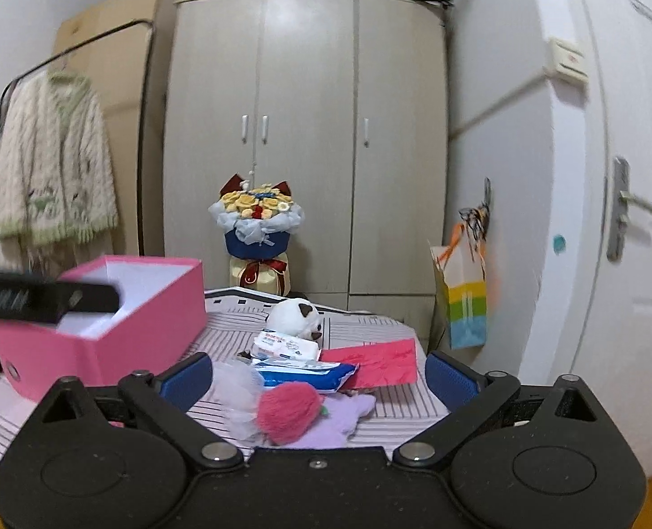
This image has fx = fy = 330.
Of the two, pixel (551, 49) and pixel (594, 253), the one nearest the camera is pixel (551, 49).
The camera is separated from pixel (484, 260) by 83 centimeters.
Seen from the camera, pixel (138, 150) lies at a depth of 88 centimeters.
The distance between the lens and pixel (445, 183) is 118 centimeters.
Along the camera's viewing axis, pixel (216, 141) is 111 centimeters out.
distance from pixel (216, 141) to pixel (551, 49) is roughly 107 centimeters
